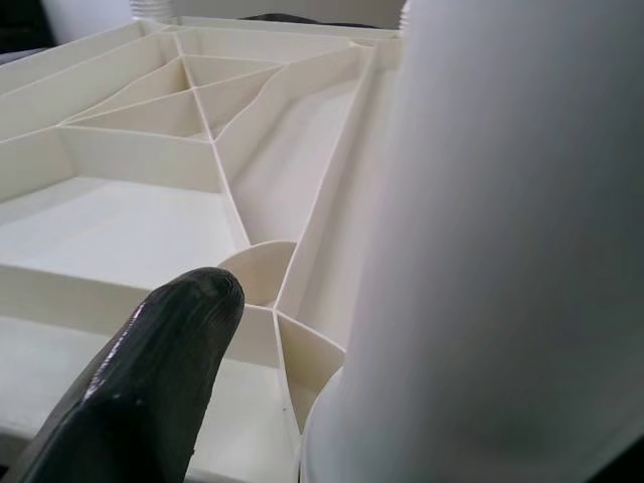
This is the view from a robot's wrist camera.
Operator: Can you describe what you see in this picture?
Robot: A close-up of a white plastic panel with raised ribs dividing it into compartments, with a large smooth white cylinder on the right and a dark gripper finger at the lower left.
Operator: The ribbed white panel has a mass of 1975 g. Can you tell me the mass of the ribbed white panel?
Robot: The ribbed white panel has a mass of 1975 g.
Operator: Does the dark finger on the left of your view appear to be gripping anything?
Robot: No, nothing visible
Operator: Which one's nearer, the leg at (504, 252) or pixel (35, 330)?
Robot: the leg at (504, 252)
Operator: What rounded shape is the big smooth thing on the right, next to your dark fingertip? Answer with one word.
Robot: Cylinder
